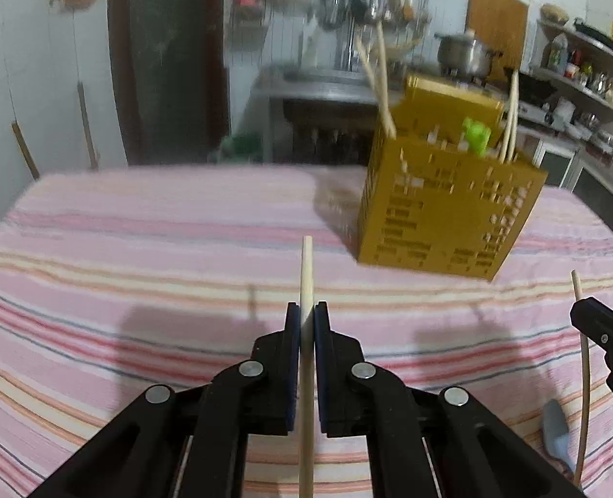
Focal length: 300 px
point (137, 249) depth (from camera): 263mm
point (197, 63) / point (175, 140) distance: 459mm
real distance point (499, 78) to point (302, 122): 1214mm
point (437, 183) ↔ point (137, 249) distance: 278mm
